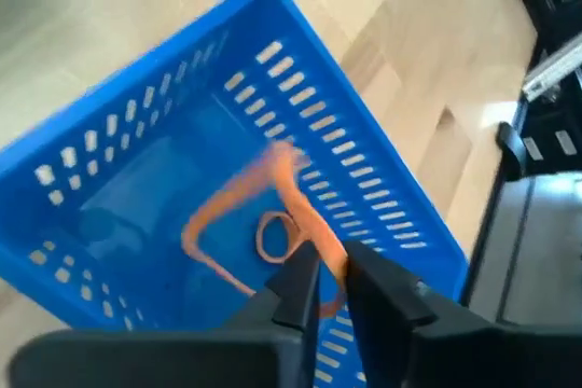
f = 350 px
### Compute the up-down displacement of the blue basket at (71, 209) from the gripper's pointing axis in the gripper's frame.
Up 1.1 cm.

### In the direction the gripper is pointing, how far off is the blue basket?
1.4 cm.

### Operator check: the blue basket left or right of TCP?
Left.

